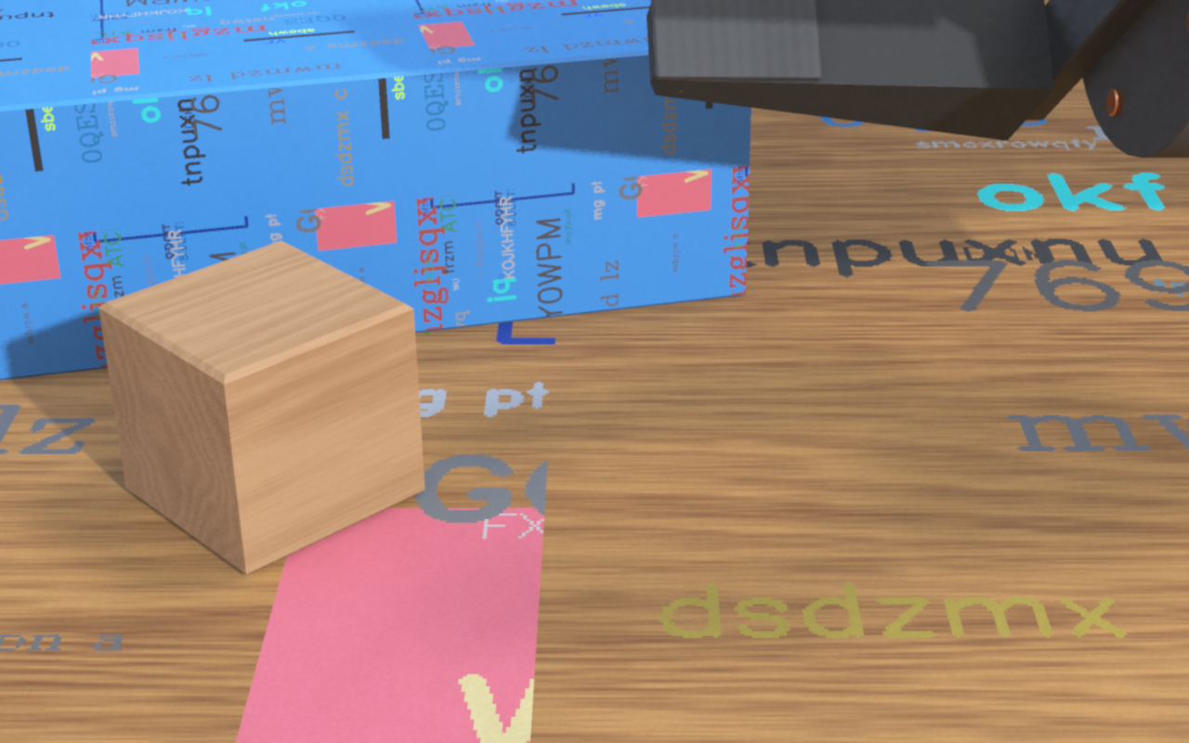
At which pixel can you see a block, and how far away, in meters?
(265,401), 0.319 meters

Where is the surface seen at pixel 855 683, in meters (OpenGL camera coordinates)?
(0.042, -0.050, -0.303)

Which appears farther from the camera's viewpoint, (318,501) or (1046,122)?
(1046,122)

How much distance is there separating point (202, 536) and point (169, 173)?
84 mm

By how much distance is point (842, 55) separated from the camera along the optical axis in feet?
1.14

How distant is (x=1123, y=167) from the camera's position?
0.49 meters

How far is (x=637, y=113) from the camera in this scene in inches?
15.76

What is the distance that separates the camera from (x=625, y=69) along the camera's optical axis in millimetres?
395

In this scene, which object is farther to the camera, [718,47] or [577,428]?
[577,428]

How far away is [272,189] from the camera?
389mm

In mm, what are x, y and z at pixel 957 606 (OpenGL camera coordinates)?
(62, -40, -321)

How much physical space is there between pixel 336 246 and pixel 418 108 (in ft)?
0.11

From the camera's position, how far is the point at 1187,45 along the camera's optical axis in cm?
30.9

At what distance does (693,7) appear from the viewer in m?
0.34

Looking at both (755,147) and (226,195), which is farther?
(755,147)

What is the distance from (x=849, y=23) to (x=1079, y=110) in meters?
0.20

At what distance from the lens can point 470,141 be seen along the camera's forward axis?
1.294 feet
